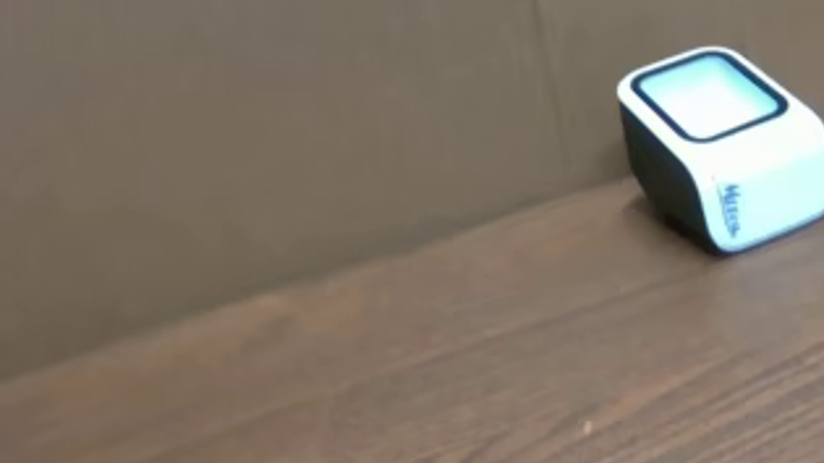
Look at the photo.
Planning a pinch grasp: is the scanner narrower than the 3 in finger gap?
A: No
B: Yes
A
